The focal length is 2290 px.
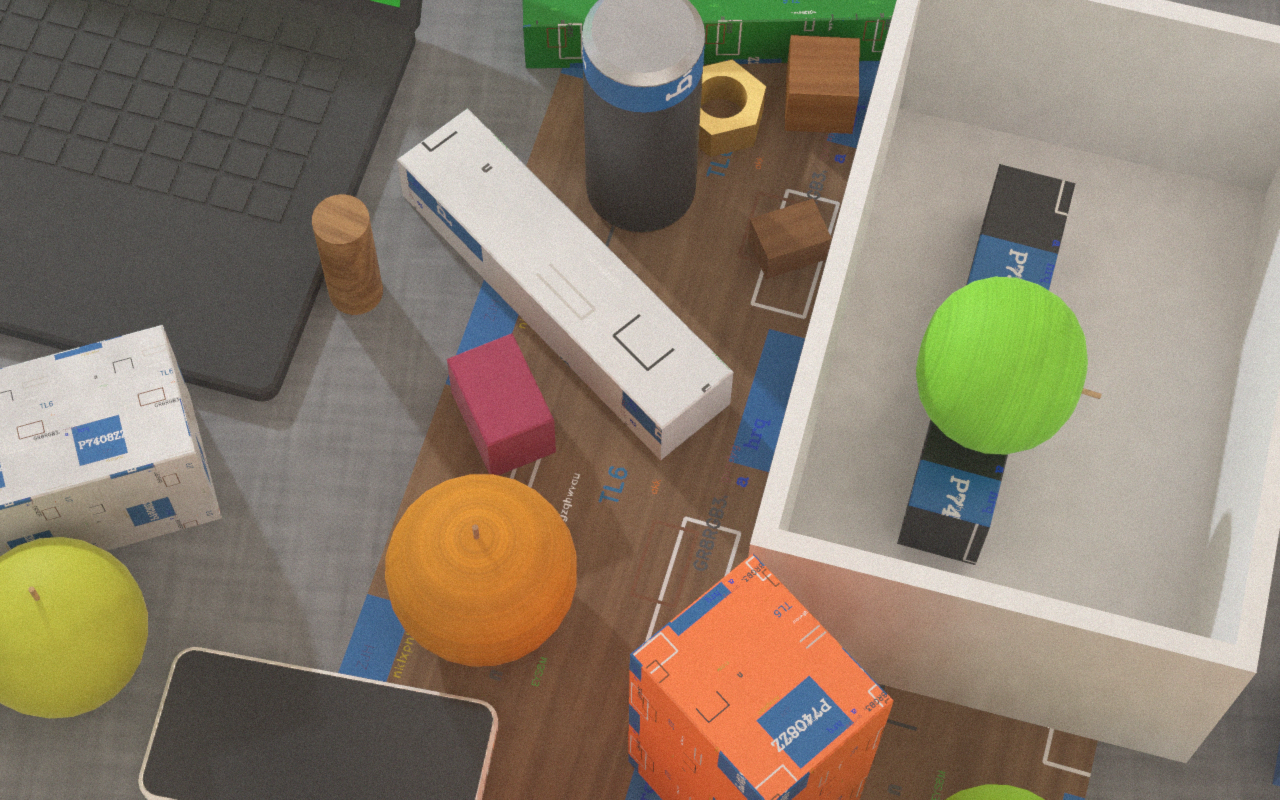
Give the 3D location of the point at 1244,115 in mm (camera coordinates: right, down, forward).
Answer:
(279, -131, 1055)

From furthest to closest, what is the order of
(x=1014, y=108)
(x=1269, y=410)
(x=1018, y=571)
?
(x=1014, y=108) → (x=1018, y=571) → (x=1269, y=410)

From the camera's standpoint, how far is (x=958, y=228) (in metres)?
1.095

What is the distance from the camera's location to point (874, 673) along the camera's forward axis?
0.990 metres

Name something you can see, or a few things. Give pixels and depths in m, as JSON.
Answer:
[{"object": "nut", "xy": [738, 92], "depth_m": 1.118}, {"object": "can", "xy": [642, 110], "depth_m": 0.995}]

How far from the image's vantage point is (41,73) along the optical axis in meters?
1.117

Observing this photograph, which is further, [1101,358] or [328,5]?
[328,5]

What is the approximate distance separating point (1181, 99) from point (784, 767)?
40.2 cm

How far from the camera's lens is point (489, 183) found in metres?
1.067

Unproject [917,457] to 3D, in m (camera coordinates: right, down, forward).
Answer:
(0.127, 0.026, 1.043)

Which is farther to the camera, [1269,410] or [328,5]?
[328,5]

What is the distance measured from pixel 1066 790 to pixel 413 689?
0.284 m

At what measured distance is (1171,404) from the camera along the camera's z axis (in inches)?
41.57

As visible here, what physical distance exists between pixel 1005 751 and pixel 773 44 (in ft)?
1.199

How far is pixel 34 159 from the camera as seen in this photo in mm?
1096

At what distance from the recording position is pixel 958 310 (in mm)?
950

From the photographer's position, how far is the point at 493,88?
1.131 m

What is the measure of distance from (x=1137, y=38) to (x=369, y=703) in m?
0.450
